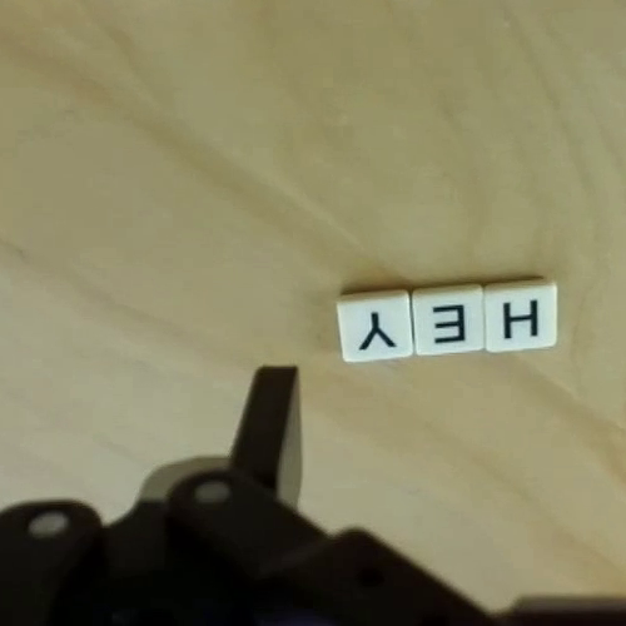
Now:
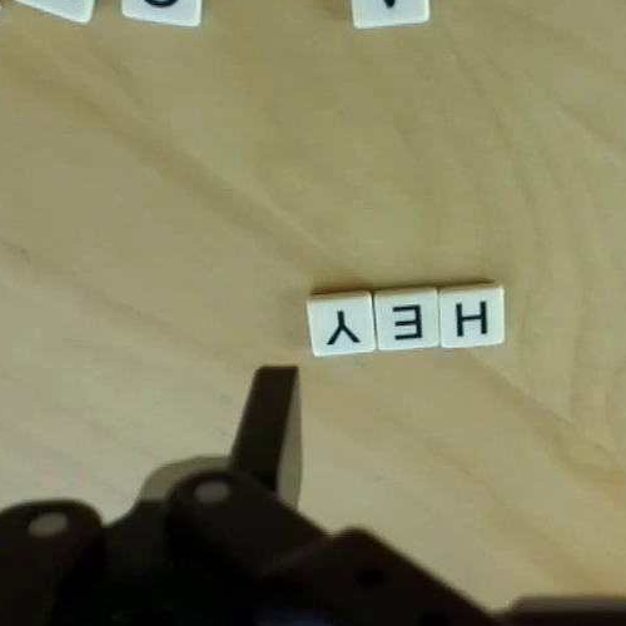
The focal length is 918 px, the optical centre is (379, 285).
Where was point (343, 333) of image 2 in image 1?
[377, 337]
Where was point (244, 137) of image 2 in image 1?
[267, 118]
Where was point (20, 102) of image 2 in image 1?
[11, 80]
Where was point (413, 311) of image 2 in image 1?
[456, 311]
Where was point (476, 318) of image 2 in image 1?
[525, 319]
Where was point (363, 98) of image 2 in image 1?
[402, 72]
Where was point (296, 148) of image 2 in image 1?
[325, 130]
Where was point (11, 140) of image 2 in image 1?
[2, 125]
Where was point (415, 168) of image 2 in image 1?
[459, 152]
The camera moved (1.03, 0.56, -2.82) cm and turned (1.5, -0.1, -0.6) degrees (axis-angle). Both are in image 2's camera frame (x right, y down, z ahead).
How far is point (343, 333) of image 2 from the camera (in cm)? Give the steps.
Same point in image 1: (377, 337)
Lens distortion: small
With the camera's turn undone = (377, 337) rotated by (-1.5, 0.1, 0.6) degrees = (378, 361)
Parallax in x = 378 − 343 = 35 px
Pixels from centre = 378 − 379 = -1 px
Depth = (focal length × move right − pixels from centre × move ahead) / parallax = (918 × 1.03 − (-1) × (-2.82)) / 35 = (945.54 − 2.82) / 35 = 942.72 / 35 = 26.9 cm
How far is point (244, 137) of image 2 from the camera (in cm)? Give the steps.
Same point in image 1: (267, 118)
Lens distortion: small
With the camera's turn undone = (267, 118) rotated by (-1.5, 0.1, 0.6) degrees = (271, 142)
Parallax in x = 271 − 244 = 27 px
Pixels from centre = 271 − 379 = -108 px
Depth = (focal length × move right − pixels from centre × move ahead) / parallax = (918 × 1.03 − (-108) × (-2.82)) / 27 = (945.54 − 304.56) / 27 = 640.98 / 27 = 23.7 cm
